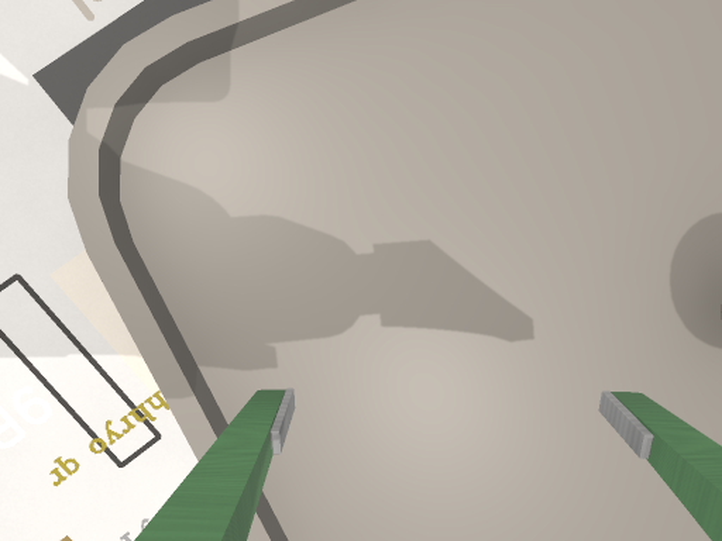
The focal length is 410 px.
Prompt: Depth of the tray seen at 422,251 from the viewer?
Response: 4.9in.

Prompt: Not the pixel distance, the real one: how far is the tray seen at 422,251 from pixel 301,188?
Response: Best guess: 1.6in.

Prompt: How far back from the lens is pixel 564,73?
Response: Somewhere near 5.0in.

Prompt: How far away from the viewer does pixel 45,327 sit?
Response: 4.5in from the camera.

